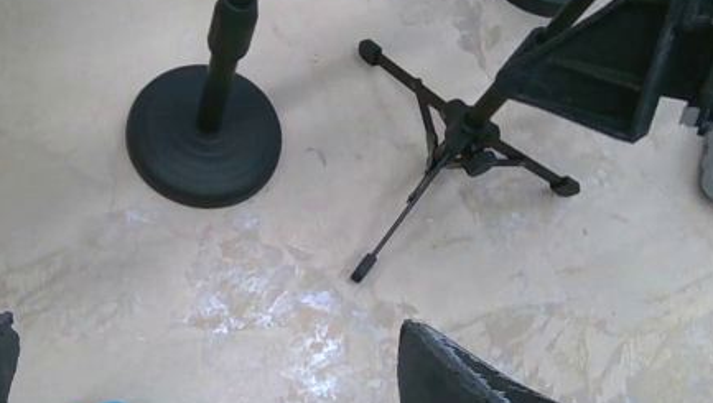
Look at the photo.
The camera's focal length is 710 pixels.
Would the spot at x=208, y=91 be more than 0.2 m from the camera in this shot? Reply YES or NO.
YES.

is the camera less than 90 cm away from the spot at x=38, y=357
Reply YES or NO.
YES.

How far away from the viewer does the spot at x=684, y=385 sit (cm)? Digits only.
53.4

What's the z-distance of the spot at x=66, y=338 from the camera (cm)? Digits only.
40.8

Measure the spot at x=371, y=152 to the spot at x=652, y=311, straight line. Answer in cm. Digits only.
23.7

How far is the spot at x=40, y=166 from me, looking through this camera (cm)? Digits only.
44.7

